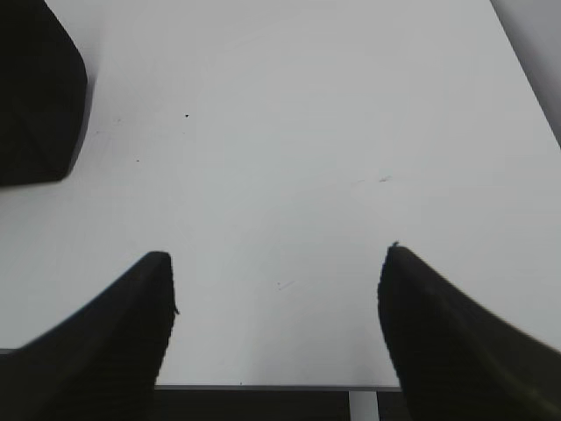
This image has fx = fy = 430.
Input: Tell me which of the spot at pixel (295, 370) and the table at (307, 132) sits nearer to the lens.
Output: spot at pixel (295, 370)
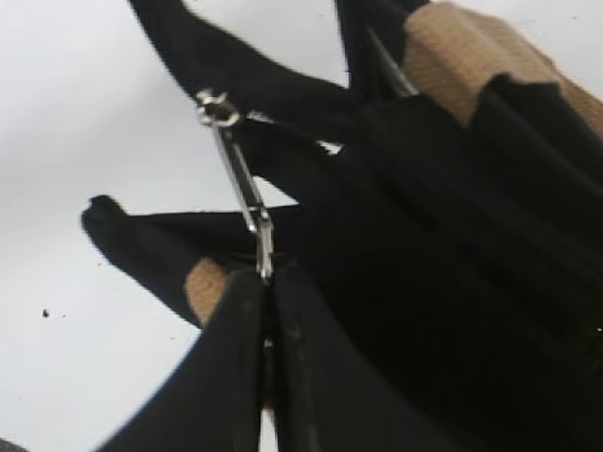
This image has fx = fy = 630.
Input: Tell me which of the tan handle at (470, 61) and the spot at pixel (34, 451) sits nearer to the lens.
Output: tan handle at (470, 61)
